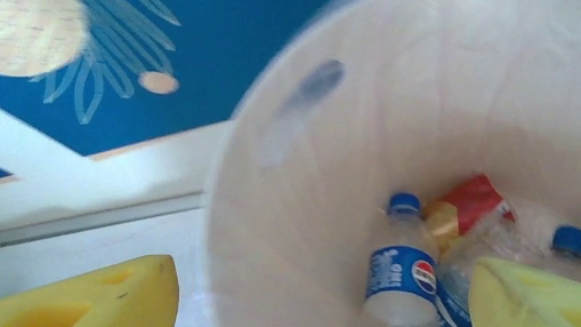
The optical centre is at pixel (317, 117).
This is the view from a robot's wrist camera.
Operator: Starting at the gripper's fingertips, how far do you go along each camera axis (x forward, y right, z up) to get to the label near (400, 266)? Answer in inches as x, y, z.
Robot: (10.6, 2.6, -3.4)
Operator: What move, in inches along the camera axes (x forward, y right, z up), would bring the gripper's fingertips exactly to the bottle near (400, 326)?
Robot: (10.1, 2.5, -5.1)
